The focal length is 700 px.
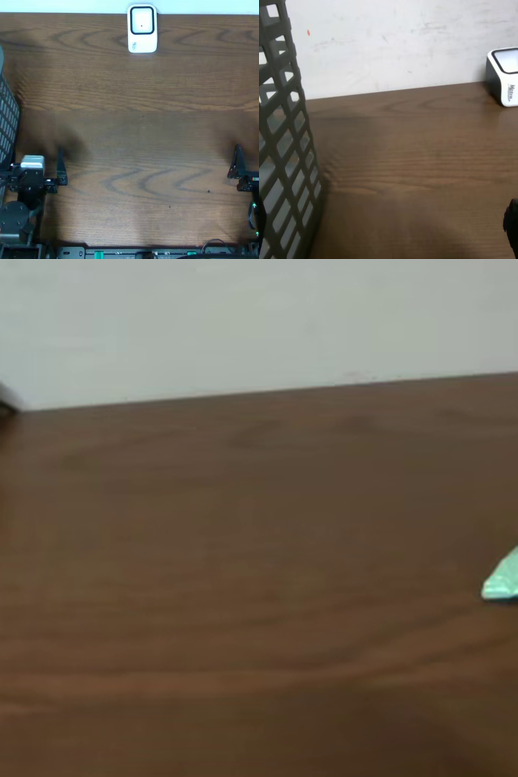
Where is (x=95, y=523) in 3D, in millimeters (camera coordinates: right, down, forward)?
(-107, 3, 460)

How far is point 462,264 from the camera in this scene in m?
0.567

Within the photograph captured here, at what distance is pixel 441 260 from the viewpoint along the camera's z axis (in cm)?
56.4

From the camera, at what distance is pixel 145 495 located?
1.601 feet

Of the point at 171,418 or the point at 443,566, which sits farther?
the point at 171,418

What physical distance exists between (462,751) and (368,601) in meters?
0.102

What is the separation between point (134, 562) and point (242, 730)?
146mm

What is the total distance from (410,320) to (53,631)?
39.6cm

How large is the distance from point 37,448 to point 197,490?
0.538 feet

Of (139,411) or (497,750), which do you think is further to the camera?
(139,411)

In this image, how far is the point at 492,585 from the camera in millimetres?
365

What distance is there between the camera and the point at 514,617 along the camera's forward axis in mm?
354

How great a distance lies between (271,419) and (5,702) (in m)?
0.322

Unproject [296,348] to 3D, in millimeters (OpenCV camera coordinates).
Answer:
(33, -146, 599)

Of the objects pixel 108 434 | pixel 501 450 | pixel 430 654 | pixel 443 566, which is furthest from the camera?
pixel 108 434

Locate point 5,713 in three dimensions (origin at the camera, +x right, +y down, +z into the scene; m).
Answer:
(-0.118, 0.091, 0.329)

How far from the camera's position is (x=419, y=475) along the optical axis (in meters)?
0.479

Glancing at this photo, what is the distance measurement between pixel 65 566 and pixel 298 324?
29.4 centimetres

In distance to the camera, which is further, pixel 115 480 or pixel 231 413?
pixel 231 413

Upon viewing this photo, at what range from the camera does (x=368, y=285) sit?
573mm

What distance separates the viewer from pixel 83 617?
1.255ft

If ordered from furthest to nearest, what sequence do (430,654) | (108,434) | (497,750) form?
(108,434) → (430,654) → (497,750)

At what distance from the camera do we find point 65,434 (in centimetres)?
58.3
